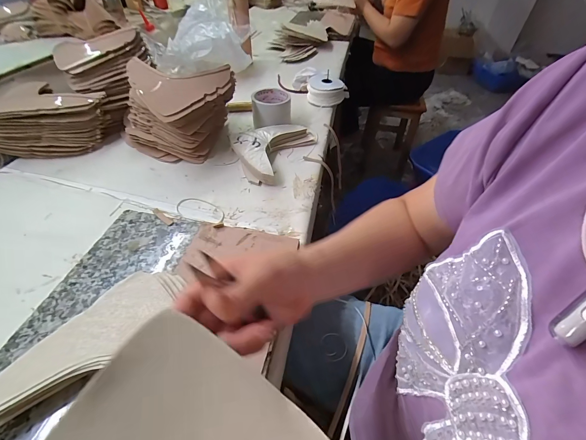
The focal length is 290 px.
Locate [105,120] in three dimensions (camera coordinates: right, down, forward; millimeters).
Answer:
(-395, -210, 611)

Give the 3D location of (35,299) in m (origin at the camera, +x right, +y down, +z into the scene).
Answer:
(-0.332, 0.102, 0.372)

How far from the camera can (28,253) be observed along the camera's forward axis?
16.48 inches

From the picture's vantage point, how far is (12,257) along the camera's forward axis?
0.413m

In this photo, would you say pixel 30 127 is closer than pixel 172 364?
No

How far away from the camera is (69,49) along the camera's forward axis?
0.629m

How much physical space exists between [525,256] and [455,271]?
4.3cm

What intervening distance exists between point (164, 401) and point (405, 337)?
183 millimetres

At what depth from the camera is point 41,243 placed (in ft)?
1.422

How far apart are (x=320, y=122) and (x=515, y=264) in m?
0.622

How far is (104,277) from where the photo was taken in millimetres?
368

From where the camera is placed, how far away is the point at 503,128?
21.7 cm

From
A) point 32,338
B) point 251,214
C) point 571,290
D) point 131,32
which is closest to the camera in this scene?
point 571,290

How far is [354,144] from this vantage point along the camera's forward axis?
1992mm

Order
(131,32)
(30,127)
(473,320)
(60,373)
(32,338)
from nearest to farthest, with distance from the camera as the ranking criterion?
(473,320) < (60,373) < (32,338) < (30,127) < (131,32)

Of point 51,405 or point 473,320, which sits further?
point 51,405

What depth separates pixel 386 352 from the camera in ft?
1.230

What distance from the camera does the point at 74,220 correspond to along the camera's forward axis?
47.3 centimetres

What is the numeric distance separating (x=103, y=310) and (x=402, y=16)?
1.368 metres

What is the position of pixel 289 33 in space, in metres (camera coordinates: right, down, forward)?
(-0.014, -0.709, 1.100)

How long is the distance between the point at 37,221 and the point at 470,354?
1.949ft

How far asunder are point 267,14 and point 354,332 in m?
1.826
